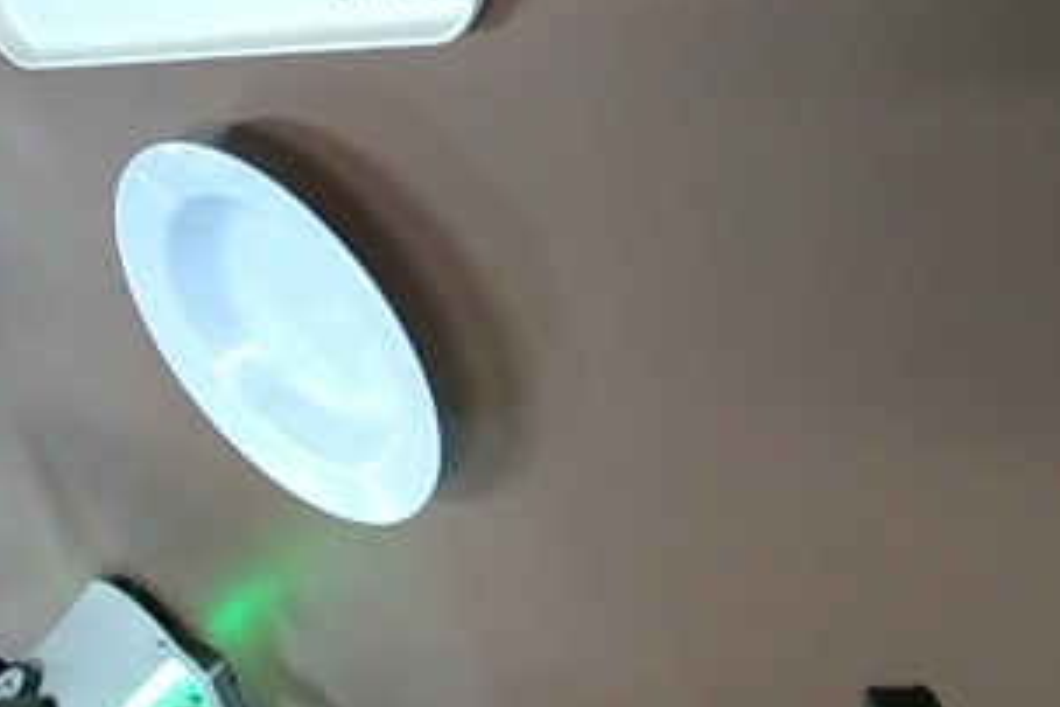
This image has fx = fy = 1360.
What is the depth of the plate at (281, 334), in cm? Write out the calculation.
Real span ≈ 21.7 cm
Opposite edges: (137, 156), (419, 508)
Span in the image = √((419 - 137)² + (508 - 156)²) = 451 px
Distance = focal length · real span / span in the image = 1360 · 21.7 / 451 = 65.4 cm
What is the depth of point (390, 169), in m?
0.591
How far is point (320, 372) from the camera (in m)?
0.702
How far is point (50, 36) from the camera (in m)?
0.706
